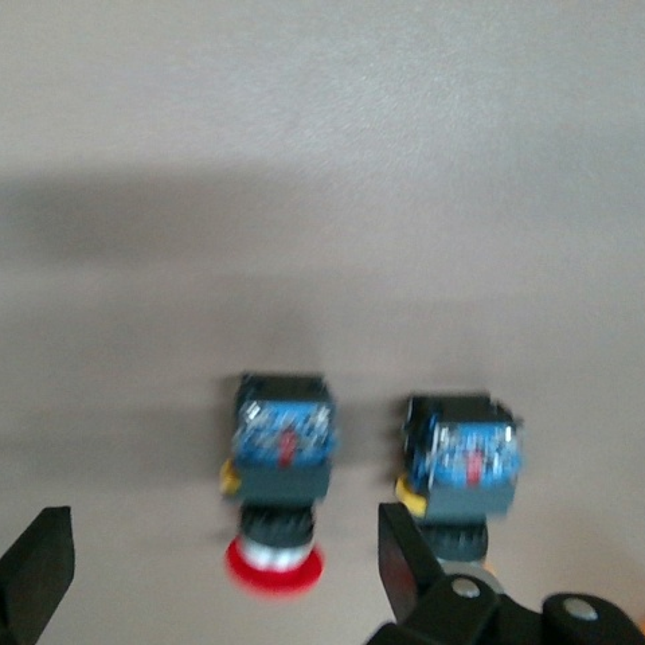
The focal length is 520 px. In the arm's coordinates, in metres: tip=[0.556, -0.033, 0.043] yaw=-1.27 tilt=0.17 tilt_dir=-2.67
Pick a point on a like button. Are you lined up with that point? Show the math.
Like button: at (465, 464)
Going straight down, the gripper lands at: (227, 470)
Offset right in the image ~ 0.085 m
Offset up in the image ~ 0.004 m
Image right, in the arm's axes = (cos(yaw), sin(yaw)) = (cos(-1.27), sin(-1.27)) = (0.296, -0.955)
Image up, in the arm's axes = (-sin(yaw), cos(yaw)) = (0.955, 0.296)
Move = offset right * image right + offset up * image up = 0.085 * (0.296, -0.955) + 0.004 * (0.955, 0.296) = (0.029, -0.080) m
Target = tip + move = (0.556, -0.033) + (0.029, -0.080) = (0.585, -0.113) m
Distance to move = sqrt(0.029**2 + (-0.080)**2) = 0.085 m
Lined up (within 0.02 m)? 0.085 >= 0.02, so no
